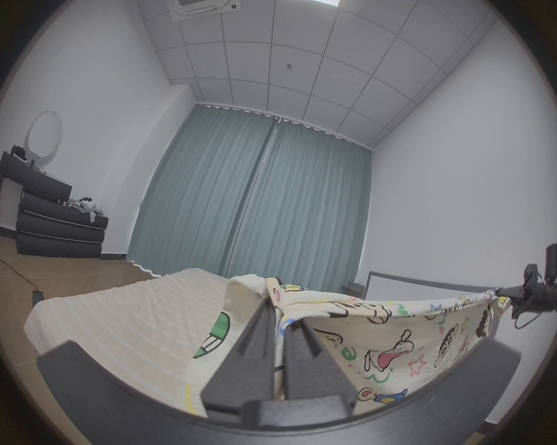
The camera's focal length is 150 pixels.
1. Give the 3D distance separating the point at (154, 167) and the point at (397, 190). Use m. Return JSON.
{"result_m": 3.40}
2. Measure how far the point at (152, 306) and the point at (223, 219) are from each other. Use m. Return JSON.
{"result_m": 1.40}
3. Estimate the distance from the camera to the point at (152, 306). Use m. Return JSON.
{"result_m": 0.51}
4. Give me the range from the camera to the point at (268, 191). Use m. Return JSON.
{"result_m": 1.97}
